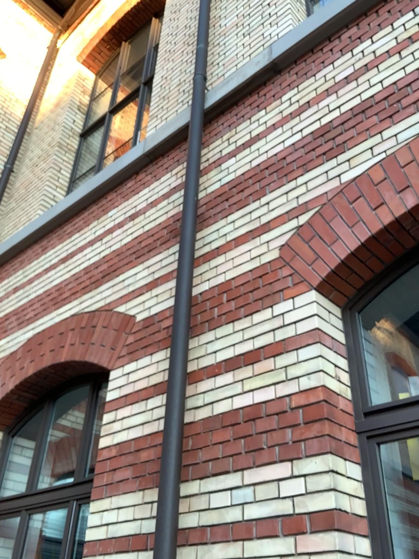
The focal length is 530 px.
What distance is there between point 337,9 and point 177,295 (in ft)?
6.74

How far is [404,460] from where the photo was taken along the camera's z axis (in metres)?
2.40

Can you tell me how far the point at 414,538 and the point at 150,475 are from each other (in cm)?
128

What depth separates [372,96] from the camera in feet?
9.42

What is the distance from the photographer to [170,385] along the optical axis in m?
2.97

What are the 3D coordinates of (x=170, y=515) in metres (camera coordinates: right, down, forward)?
(-0.18, 1.10, 2.53)

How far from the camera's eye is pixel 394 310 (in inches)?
118

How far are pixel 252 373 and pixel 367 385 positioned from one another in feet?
1.90

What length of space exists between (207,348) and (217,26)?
2.93 m

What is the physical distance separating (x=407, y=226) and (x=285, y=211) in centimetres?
71

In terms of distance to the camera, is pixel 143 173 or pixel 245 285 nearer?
pixel 245 285

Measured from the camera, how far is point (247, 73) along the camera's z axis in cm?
373

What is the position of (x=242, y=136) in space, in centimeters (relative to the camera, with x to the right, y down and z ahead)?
(22, -96, 358)

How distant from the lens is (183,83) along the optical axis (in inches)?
189

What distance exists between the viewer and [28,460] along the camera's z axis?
182 inches

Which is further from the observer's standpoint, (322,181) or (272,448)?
(322,181)

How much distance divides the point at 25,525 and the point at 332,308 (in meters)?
3.24

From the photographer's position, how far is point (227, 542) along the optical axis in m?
2.26

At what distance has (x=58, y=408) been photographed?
15.5 ft

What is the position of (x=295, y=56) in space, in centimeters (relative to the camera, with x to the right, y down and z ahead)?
(58, -151, 359)

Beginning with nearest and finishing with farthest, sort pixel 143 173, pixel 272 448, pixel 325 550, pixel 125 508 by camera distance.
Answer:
pixel 325 550, pixel 272 448, pixel 125 508, pixel 143 173

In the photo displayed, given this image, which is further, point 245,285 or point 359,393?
point 245,285

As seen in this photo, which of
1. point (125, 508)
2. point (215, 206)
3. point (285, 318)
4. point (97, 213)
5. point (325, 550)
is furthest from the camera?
point (97, 213)
